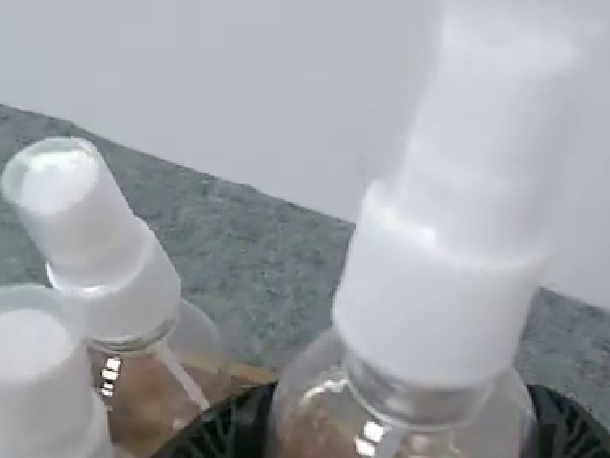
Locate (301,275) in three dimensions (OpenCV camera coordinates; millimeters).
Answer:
(-2, 22, 348)

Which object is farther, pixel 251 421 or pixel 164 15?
pixel 164 15

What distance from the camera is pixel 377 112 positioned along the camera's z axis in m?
0.335

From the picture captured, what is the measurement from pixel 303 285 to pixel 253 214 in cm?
5.8

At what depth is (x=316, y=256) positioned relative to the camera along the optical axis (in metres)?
0.358

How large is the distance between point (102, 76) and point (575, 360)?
0.270 metres

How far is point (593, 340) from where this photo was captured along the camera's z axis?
318 mm

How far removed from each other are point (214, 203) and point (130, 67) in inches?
3.04

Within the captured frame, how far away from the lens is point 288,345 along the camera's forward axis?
12.43 inches

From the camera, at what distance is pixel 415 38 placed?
0.304 metres

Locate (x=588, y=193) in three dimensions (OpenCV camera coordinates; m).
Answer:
(0.126, -0.016, 0.315)

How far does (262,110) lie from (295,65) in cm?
3.4

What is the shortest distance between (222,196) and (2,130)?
123 millimetres

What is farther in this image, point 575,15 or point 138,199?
point 138,199

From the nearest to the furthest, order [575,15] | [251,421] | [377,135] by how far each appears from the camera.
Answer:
1. [251,421]
2. [575,15]
3. [377,135]

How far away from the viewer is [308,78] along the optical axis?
13.37 inches

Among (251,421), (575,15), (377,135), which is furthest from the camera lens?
(377,135)

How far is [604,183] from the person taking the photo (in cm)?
30.9

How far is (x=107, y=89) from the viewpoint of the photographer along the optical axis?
15.47 inches

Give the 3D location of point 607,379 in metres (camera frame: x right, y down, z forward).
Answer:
(0.130, 0.065, 0.300)

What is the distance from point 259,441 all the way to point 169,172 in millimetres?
297

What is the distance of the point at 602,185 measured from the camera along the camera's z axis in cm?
31.0

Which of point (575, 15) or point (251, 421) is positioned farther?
point (575, 15)
